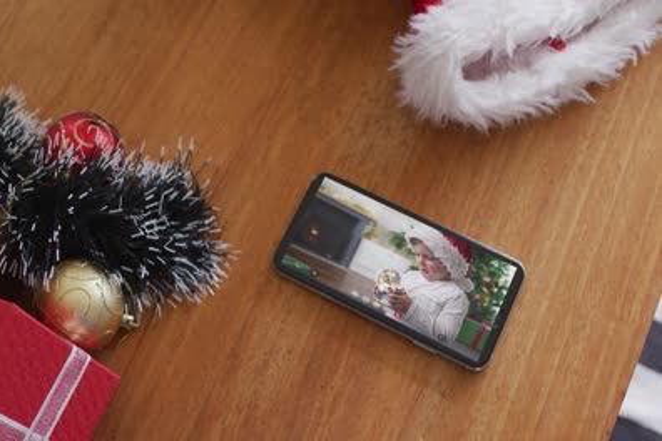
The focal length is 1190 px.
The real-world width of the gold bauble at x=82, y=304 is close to 0.054 meters.
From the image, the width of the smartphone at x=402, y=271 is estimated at 0.074 meters.
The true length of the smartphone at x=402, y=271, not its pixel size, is 0.155 meters.
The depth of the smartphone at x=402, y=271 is 0.784 meters.
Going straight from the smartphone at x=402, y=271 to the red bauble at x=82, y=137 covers 0.225 meters.
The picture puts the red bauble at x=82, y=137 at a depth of 0.749 meters.
